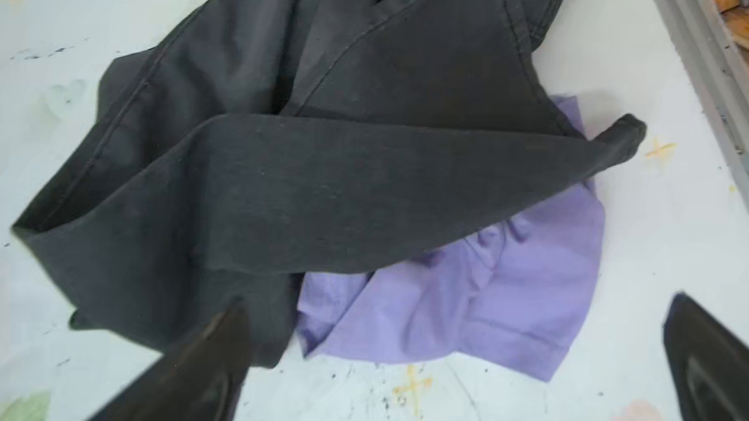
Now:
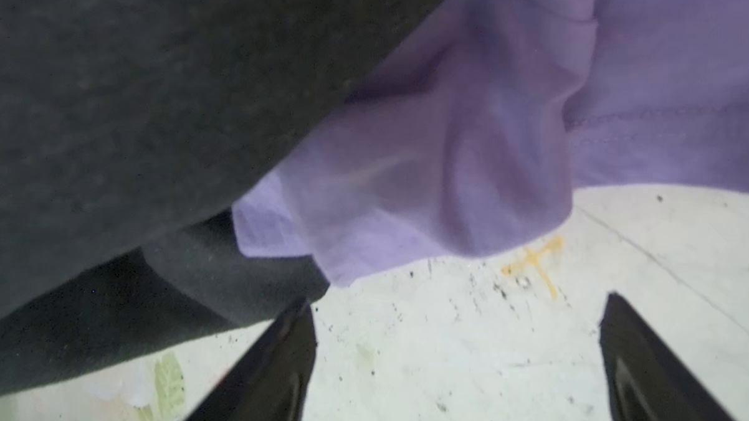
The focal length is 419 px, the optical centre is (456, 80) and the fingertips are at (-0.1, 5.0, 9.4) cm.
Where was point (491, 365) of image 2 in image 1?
out of view
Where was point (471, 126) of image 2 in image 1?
[433, 291]
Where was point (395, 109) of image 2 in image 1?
[415, 268]
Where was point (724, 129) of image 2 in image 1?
[521, 342]
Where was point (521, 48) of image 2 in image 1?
[465, 268]
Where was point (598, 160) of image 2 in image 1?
[467, 339]
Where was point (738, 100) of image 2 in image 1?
[530, 331]
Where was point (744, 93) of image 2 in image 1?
[532, 328]
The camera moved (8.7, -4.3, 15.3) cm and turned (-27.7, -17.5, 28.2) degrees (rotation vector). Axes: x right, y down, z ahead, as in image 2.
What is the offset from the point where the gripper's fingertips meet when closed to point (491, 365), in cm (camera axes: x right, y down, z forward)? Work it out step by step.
Match in image 1: out of view, so can't triangulate
Estimated depth ≈ 15.9 cm
Right of the camera ≈ 1.3 cm
Down from the camera ≈ 10.1 cm
From the fingertips = (right, down, depth) − fingertips = (1.3, 10.1, 15.9) − (-0.1, 5.0, 9.4) = (1.4, 5.1, 6.5) cm
Between the fingers? no
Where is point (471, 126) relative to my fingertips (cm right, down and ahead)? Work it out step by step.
Match in image 1: (433, 291)
Lens distortion: small
With the camera's turn undone = (433, 291) rotated by (27.7, 17.5, -28.2) degrees = (607, 40)
Parallax in x = 607 − 471 = 136 px
Pixels from centre = 607 − 456 = 151 px
Depth = (focal length × move right − pixels from centre × move ahead) / parallax = (419 × 8.7 − 151 × 15.3) / 136 = (3645.3 − 2310.3) / 136 = 1335 / 136 = 9.8 cm
Right of the camera = (x − centre x) × depth / focal length = (471 − 456) × 9.8 / 419 = 0.4 cm
Down from the camera = (y − centre y) × depth / focal length = (126 − 80) × 9.8 / 419 = 1.1 cm
From the fingertips = (right, down, depth) − fingertips = (0.4, 1.1, 9.8) − (-0.1, 5.0, 9.4) = (0.5, -3.9, 0.4) cm
Between the fingers? no
